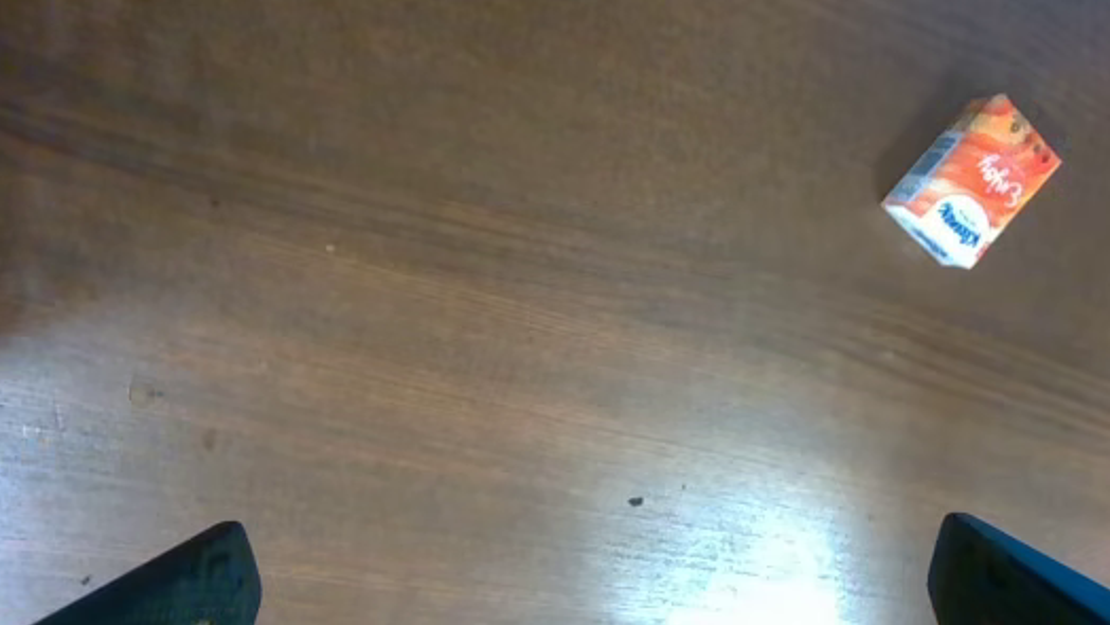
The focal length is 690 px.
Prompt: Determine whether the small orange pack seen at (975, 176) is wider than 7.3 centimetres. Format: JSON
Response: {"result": false}

